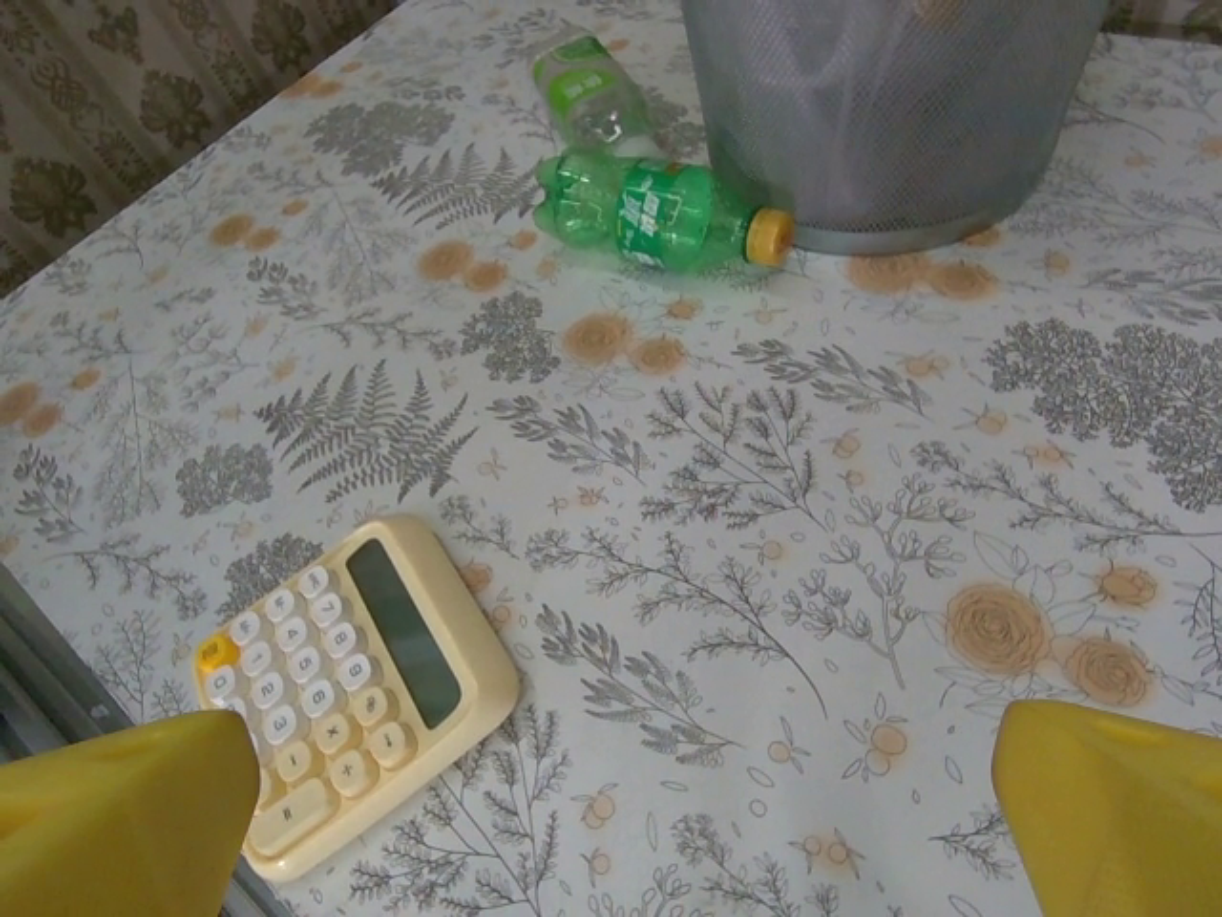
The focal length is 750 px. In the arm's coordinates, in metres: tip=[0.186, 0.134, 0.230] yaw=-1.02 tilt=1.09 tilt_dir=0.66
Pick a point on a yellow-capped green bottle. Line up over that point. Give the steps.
Yellow-capped green bottle: pixel (646, 207)
Spot straight below the gripper: (748, 910)
Offset right in the picture ~ -0.015 m
Offset up in the picture ~ 0.339 m
Picture right, in the arm's axes = (cos(yaw), sin(yaw)) = (cos(-1.02), sin(-1.02)) = (0.523, -0.852)
Picture up, in the arm's axes = (-sin(yaw), cos(yaw)) = (0.852, 0.523)
Move = offset right * picture right + offset up * picture up = -0.015 * (0.523, -0.852) + 0.339 * (0.852, 0.523) = (0.281, 0.190) m
New position = tip + move = (0.186, 0.134) + (0.281, 0.190) = (0.467, 0.324) m
Distance to move = sqrt(0.281**2 + 0.190**2) = 0.339 m
Lined up to begin with (within 0.02 m)? 0.339 >= 0.02, so no
